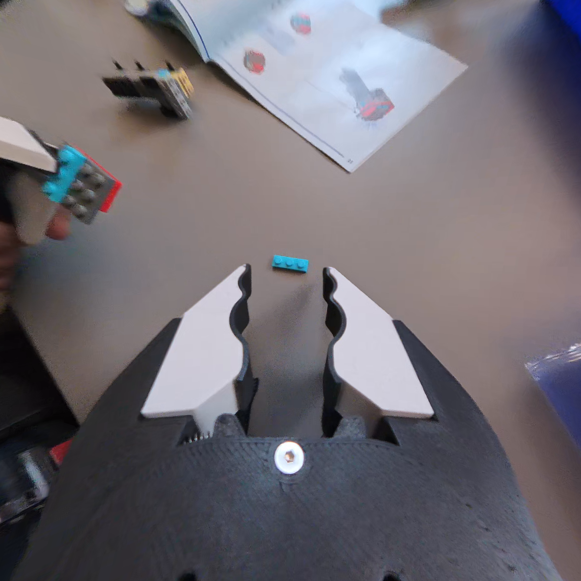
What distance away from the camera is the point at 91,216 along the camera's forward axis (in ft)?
0.359

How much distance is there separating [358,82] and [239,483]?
0.266 metres

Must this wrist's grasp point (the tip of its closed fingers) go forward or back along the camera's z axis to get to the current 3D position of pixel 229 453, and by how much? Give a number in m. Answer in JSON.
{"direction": "back", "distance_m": 0.102}

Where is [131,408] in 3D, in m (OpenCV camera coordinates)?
(-0.041, 0.030, 0.063)

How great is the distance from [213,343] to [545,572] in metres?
0.085

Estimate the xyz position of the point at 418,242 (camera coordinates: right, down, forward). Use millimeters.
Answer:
(83, -31, 158)

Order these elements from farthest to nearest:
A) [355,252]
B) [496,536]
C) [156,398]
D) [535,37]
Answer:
[535,37] > [355,252] > [156,398] > [496,536]

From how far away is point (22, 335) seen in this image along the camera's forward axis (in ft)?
0.671

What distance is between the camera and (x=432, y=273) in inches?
5.95

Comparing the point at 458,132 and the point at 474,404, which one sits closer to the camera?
the point at 474,404

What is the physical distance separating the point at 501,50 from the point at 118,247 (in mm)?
333

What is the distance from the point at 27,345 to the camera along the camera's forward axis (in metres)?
0.205

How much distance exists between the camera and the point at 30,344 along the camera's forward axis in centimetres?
20.3

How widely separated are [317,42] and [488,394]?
30.0 centimetres

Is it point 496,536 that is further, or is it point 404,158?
point 404,158

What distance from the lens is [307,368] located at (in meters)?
0.148

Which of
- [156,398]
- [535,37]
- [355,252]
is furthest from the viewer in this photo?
[535,37]

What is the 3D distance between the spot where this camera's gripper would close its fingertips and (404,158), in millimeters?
118

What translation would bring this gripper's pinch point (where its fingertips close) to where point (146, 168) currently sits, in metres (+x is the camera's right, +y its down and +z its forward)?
(-0.124, -0.092, 0.060)

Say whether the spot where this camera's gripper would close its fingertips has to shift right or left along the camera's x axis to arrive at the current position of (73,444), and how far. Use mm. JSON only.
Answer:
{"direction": "left", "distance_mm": 48}

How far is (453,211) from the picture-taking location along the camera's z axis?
15.9 cm

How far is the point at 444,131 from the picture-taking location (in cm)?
17.6

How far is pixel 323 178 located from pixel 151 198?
0.466 feet

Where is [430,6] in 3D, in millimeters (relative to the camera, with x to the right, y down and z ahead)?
(120, -244, 209)

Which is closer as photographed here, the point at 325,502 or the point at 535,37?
the point at 325,502

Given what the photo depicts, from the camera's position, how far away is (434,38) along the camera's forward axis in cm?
20.0

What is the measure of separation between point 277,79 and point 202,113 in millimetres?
72
